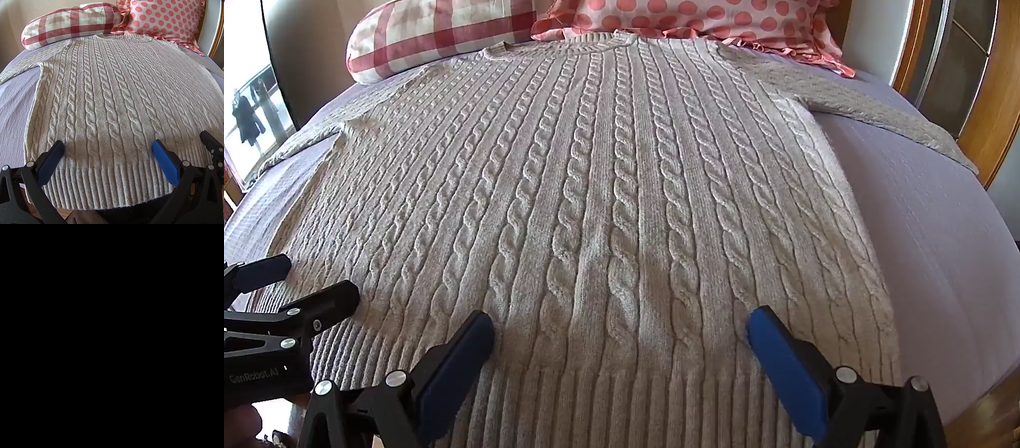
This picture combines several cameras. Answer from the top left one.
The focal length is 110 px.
Give me the depth of point <94, 154>. In inches, please. A rough figure will do. 4 inches
I want to know how far point <156, 34> is from the camera. In inches, please. A rough figure will do. 14 inches
how far away is point <181, 127> from the camera in this shot
In inches, please. A rough figure will do. 5 inches
So how far away from us is point <89, 122> in this picture? In inches, please. A rough figure will do. 5 inches
Camera distance of point <20, 110>? In inches, please. A rough figure will do. 5 inches
For this image, determine the depth of point <81, 70>. In inches, please. A rough figure will do. 7 inches
Straight-line distance, point <89, 122> to point <181, 127>? In inches, please. A rough figure will do. 5 inches
Estimate how far from the lens point <175, 108> is. In inches, please. A rough figure will do. 6 inches
